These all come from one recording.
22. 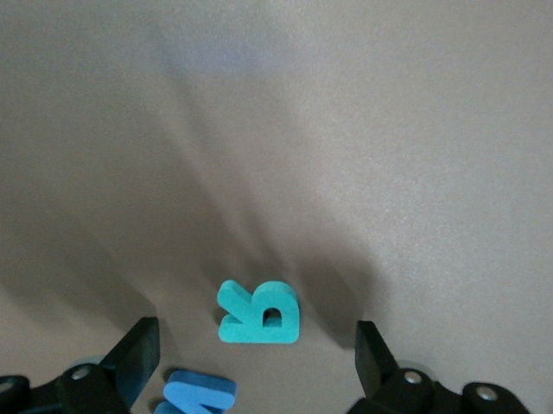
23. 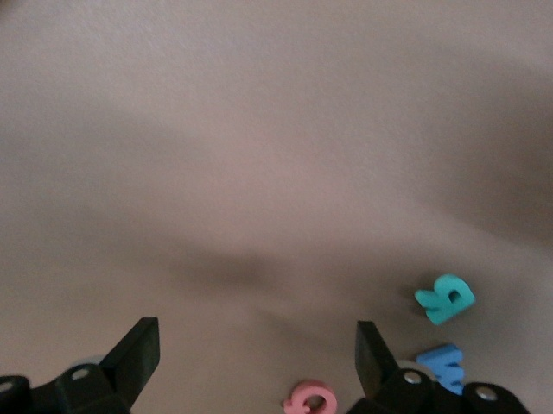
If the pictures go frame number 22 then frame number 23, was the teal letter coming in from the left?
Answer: Yes.
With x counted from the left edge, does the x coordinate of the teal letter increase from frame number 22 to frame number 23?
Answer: Yes.
